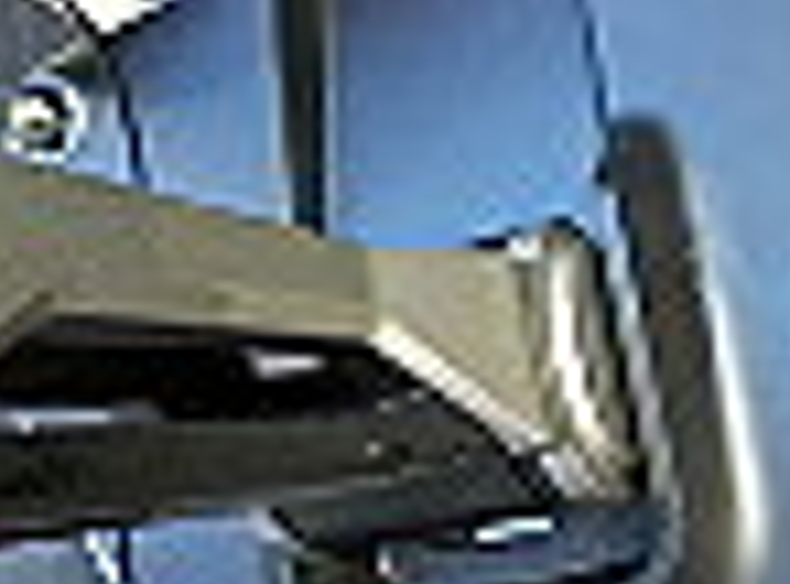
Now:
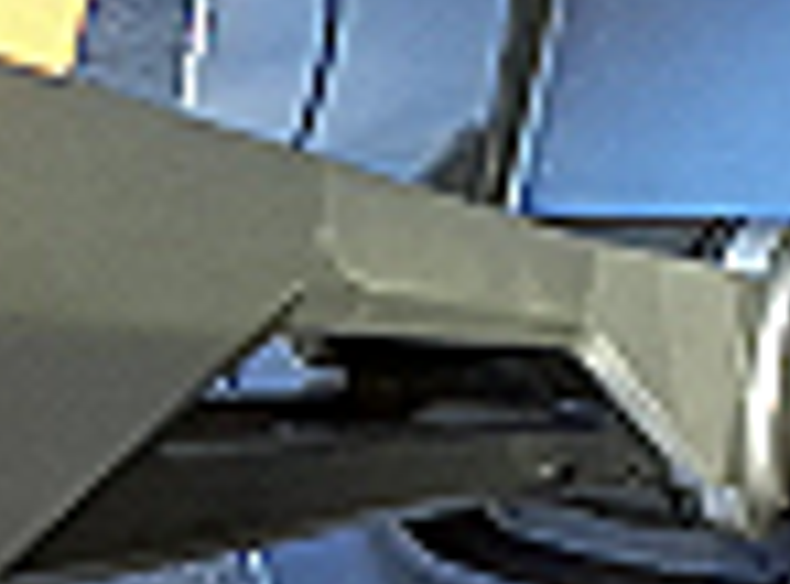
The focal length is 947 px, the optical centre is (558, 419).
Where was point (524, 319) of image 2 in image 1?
[301, 310]
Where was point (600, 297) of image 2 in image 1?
[380, 289]
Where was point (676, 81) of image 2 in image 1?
[446, 150]
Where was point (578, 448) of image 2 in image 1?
[403, 429]
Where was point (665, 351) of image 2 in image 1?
[456, 332]
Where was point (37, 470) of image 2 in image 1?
out of view
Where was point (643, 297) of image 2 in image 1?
[420, 288]
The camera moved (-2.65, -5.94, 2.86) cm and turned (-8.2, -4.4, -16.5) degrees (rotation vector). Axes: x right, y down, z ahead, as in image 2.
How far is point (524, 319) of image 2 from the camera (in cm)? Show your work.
Same point in image 1: (301, 310)
Lens distortion: small
Corrected for the turn = (301, 310) rotated by (8.2, 4.4, 16.5) degrees = (431, 114)
Shift in y = 114 - 319 = -205 px
Pixels from centre = 114 - 419 = -305 px
Depth = (focal length * move down - pixels from centre * move ahead) / shift = (947 * (-5.94) - (-305) * 2.86) / (-205) = (-5625.18 - (-872.3)) / (-205) = -4752.88 / (-205) = 23.2 cm
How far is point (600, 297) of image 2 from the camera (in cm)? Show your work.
Same point in image 1: (380, 289)
Lens distortion: small
Corrected for the turn = (380, 289) rotated by (8.2, 4.4, 16.5) degrees = (514, 114)
Shift in y = 114 - 297 = -183 px
Pixels from centre = 114 - 419 = -305 px
Depth = (focal length * move down - pixels from centre * move ahead) / shift = (947 * (-5.94) - (-305) * 2.86) / (-183) = (-5625.18 - (-872.3)) / (-183) = -4752.88 / (-183) = 26.0 cm
